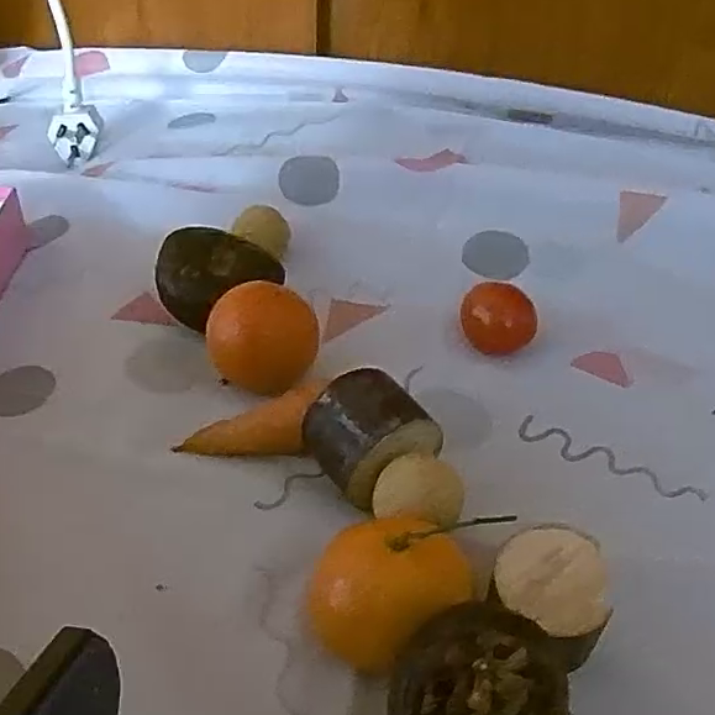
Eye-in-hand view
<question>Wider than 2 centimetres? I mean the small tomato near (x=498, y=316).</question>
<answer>yes</answer>
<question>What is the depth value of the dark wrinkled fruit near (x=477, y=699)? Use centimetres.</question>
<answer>The camera is 15.3 centimetres from the dark wrinkled fruit near (x=477, y=699).</answer>
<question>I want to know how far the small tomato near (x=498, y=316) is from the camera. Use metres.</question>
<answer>It's about 0.286 metres away.</answer>
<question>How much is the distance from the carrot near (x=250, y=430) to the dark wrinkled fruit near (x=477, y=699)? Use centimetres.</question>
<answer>Around 12.1 centimetres, point to point.</answer>
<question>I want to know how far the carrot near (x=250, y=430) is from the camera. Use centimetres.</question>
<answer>The depth is 23.7 centimetres.</answer>
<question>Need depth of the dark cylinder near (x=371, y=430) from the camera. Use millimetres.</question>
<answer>Its depth is about 214 millimetres.</answer>
